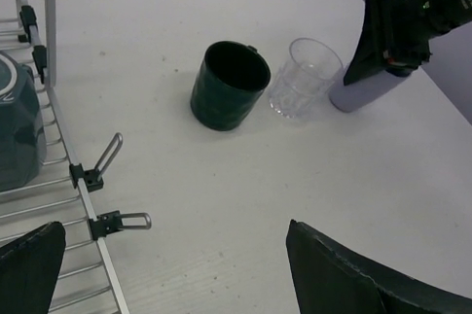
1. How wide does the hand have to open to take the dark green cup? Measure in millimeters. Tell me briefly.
The dark green cup is approximately 81 mm in width.
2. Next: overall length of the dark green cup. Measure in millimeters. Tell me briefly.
The longest measurement of the dark green cup is around 115 mm.
